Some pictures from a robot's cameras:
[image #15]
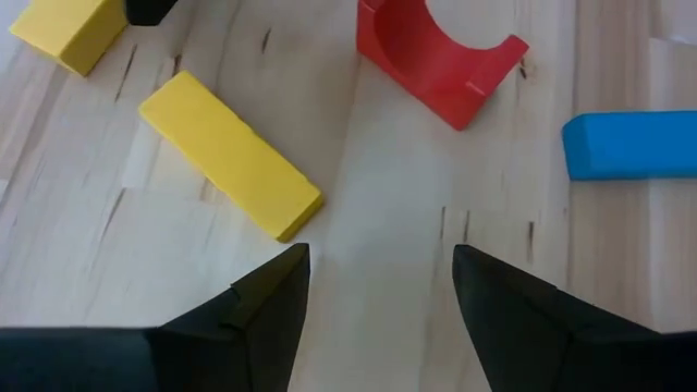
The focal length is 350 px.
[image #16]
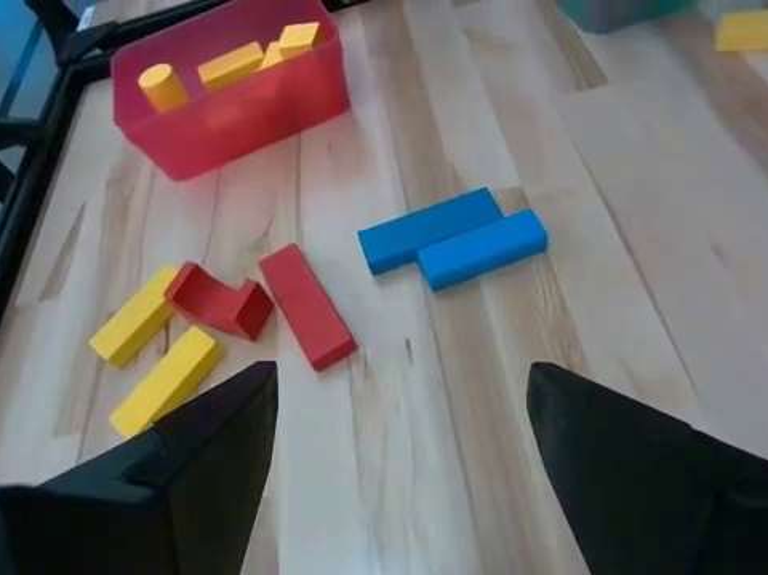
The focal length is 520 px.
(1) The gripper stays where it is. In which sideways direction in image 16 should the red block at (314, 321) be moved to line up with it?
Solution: right
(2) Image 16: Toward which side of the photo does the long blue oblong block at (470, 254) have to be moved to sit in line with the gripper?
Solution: left
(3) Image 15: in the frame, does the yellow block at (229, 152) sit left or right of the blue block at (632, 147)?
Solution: left
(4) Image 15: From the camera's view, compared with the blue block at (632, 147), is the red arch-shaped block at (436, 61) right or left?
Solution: left
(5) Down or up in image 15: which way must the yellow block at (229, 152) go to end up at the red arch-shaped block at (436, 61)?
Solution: up
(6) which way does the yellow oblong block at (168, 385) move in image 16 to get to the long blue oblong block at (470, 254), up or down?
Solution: up
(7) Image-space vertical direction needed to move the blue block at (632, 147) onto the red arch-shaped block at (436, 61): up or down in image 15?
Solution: up
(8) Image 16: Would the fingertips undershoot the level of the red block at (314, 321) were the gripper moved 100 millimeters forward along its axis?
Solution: yes
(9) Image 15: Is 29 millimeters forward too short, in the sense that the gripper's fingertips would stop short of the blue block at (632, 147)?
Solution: yes
